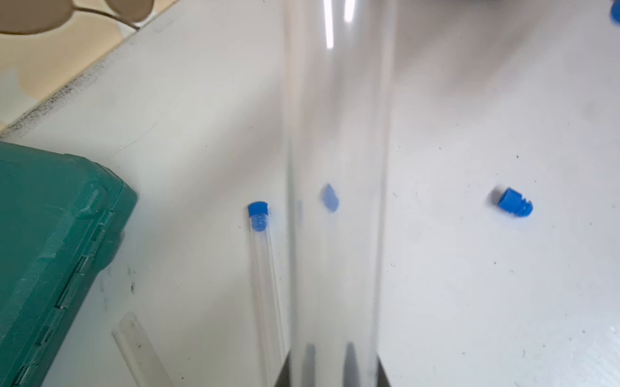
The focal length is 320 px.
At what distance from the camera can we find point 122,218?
290mm

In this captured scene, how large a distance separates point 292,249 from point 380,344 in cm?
9.1

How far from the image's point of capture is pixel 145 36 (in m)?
0.408

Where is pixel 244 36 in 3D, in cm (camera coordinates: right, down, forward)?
(-7.6, -17.2, 37.3)

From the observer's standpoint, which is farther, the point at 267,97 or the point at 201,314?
the point at 267,97

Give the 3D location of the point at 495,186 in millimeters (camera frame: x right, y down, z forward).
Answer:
(146, -5, 240)

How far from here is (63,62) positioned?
1.361 ft

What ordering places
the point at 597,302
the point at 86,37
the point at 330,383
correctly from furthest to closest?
the point at 86,37 > the point at 597,302 > the point at 330,383

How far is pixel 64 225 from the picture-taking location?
0.250 metres

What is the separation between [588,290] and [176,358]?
29.2 cm

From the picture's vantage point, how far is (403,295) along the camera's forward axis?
22.7 centimetres

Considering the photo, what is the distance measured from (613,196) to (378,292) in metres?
0.185

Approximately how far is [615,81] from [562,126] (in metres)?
0.066

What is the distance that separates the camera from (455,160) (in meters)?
0.256

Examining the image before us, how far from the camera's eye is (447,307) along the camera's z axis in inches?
8.56

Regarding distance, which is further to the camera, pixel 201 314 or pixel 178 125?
pixel 178 125

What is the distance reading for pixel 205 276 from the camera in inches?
10.51

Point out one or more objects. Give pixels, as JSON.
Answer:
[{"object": "test tube", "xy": [337, 142]}]
